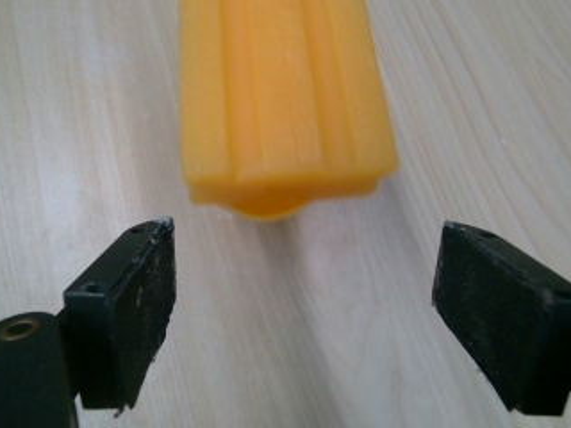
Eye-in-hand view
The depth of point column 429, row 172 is 22.9 cm.
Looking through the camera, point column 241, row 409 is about 18.1 cm away.
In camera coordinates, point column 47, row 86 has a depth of 21.7 cm.
